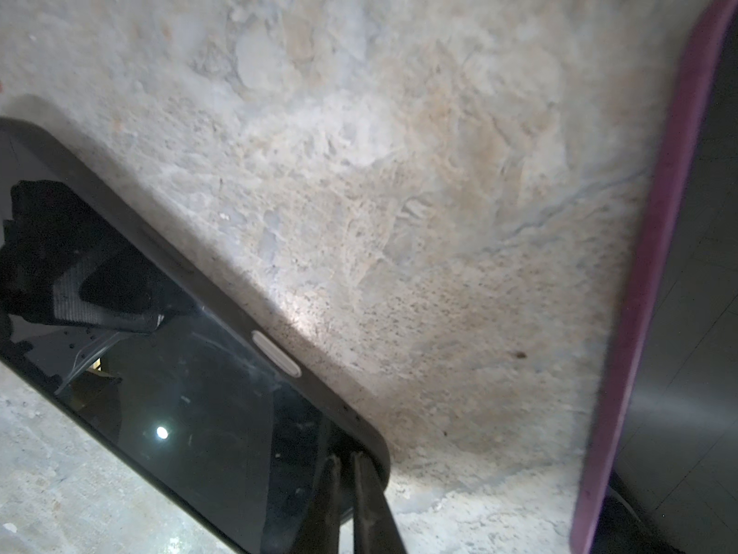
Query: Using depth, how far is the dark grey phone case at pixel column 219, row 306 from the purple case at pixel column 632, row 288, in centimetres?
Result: approx 10.4 cm
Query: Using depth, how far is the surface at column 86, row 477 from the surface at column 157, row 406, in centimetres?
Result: approx 7.3 cm
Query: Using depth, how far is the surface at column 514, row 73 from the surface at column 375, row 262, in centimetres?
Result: approx 4.9 cm
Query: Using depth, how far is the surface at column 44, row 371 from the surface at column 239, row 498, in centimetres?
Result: approx 7.9 cm
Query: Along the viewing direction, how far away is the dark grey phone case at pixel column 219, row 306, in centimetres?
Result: Roughly 8.4 cm from the viewpoint.
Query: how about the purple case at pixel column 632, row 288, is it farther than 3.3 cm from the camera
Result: Yep.
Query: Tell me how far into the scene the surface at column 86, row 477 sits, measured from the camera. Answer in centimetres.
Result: 11.9 cm from the camera.
